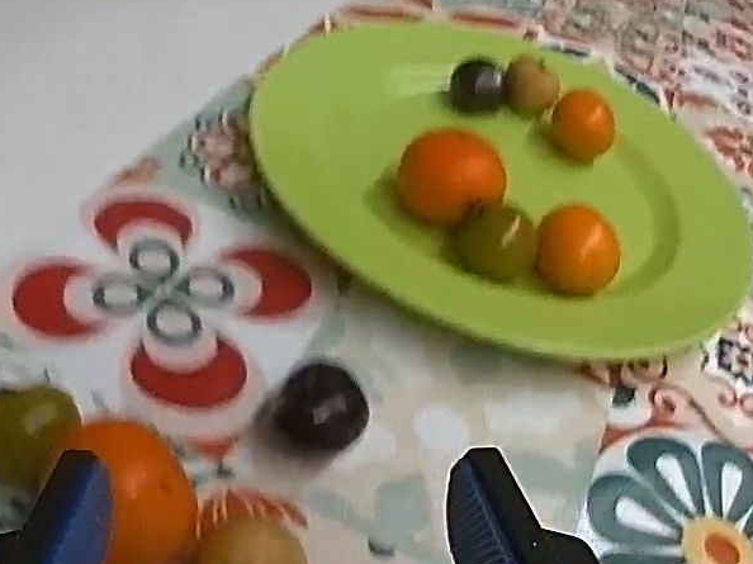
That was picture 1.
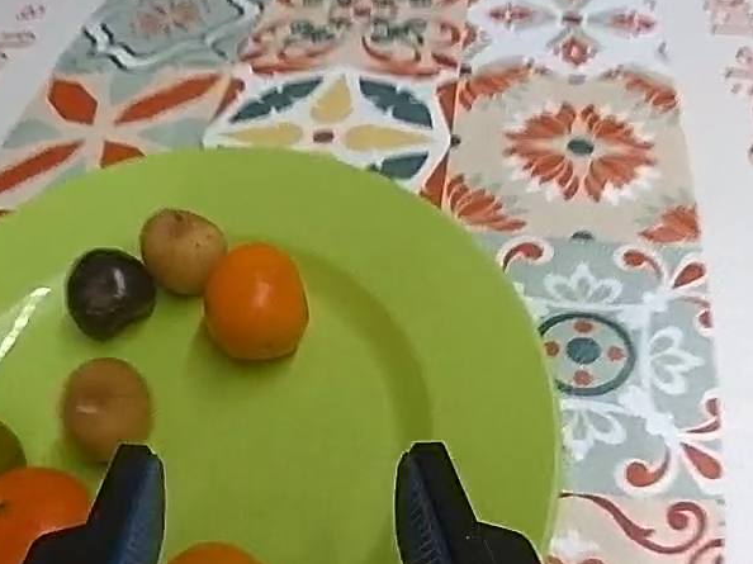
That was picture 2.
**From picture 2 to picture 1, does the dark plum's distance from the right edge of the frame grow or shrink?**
shrink

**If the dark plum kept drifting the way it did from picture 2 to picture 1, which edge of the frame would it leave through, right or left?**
right

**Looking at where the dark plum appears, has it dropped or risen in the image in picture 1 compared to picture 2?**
dropped

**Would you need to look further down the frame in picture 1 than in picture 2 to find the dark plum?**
yes

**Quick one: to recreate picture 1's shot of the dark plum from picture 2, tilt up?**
yes

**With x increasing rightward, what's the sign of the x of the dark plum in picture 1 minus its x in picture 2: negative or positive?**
positive

